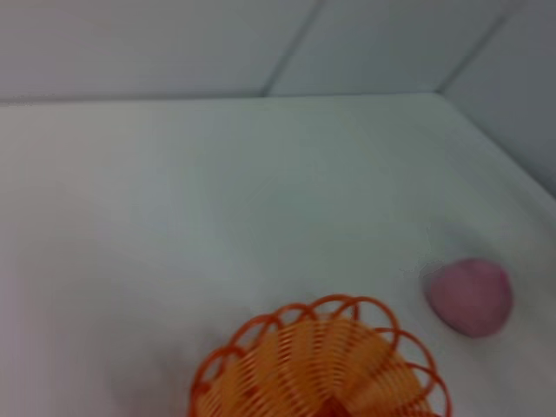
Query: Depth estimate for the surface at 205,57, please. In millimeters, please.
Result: 440mm.
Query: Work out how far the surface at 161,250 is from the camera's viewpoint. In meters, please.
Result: 0.330m.
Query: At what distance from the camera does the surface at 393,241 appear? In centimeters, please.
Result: 47.0cm.
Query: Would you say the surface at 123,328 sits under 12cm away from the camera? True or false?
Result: False.
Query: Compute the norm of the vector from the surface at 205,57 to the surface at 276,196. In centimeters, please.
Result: 13.0cm.
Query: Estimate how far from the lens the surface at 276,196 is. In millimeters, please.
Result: 428mm.
